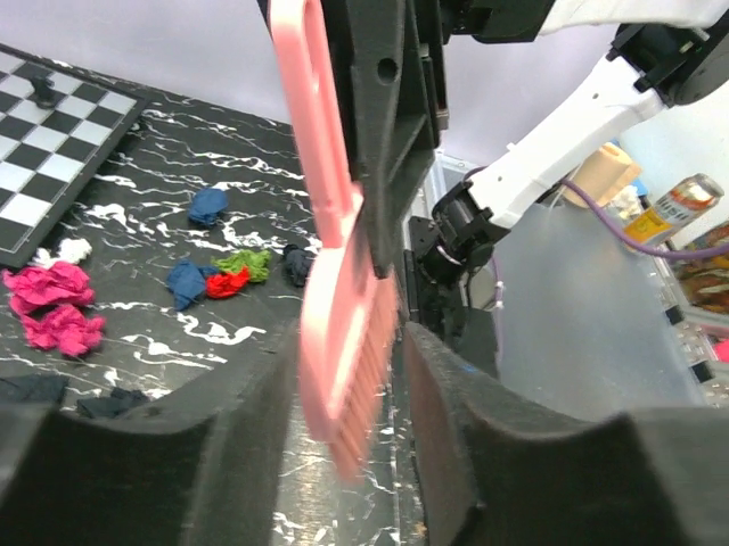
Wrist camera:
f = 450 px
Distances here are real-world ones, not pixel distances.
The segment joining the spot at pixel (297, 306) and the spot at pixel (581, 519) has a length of 50.5 cm.
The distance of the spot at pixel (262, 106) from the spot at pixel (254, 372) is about 70.3 cm.
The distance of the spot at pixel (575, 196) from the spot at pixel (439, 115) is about 77.4 cm.
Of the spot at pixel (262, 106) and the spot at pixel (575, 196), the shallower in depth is the spot at pixel (262, 106).
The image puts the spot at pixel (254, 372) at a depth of 9.5 cm.
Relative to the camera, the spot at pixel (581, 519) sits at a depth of 3.8 cm.
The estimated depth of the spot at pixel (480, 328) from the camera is 61.5 cm.
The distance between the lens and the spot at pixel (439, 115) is 21.8 cm.
